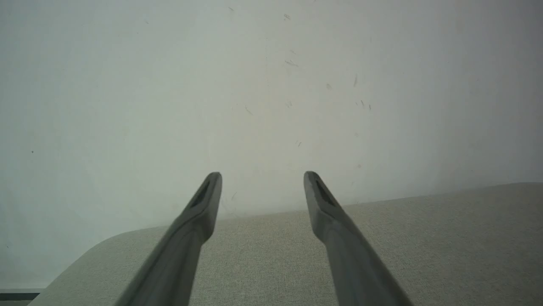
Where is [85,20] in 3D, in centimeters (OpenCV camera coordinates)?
(-41.2, -27.9, 43.7)

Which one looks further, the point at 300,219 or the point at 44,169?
the point at 44,169

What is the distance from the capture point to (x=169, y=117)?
20.09 inches

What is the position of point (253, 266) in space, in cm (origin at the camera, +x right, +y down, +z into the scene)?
(-2.7, 18.4, 31.8)

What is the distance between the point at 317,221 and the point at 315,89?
45.8cm

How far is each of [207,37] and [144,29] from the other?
13.8 centimetres

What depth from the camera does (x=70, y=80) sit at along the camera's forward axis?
47.5 cm

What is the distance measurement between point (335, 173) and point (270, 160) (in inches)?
7.19

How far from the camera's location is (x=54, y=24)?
43.6 centimetres

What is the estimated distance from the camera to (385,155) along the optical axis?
559 millimetres

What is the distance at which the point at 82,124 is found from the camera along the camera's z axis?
0.509 metres

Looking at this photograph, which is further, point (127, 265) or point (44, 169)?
point (44, 169)

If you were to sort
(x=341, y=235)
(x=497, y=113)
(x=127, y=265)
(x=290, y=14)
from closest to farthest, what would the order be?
(x=341, y=235) < (x=127, y=265) < (x=290, y=14) < (x=497, y=113)

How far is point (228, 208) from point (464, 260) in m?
0.510

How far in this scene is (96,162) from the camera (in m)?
0.540

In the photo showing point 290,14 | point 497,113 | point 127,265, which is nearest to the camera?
point 127,265

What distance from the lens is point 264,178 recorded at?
57.2 centimetres

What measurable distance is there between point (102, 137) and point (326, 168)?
0.586 metres

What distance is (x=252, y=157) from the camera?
55.2 cm

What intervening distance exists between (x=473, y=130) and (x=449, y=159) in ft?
0.315

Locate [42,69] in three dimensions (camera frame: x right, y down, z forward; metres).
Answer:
(-0.545, -0.183, 0.464)

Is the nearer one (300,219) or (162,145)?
(300,219)

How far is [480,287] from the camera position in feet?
0.722
